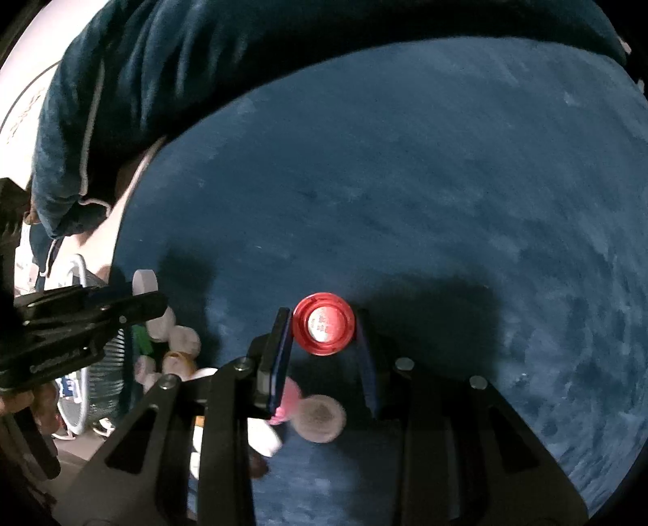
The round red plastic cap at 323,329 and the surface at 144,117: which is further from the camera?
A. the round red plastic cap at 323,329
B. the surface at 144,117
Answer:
B. the surface at 144,117
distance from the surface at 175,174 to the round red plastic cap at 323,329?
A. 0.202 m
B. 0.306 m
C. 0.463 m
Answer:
B. 0.306 m
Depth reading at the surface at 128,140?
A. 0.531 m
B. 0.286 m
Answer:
B. 0.286 m
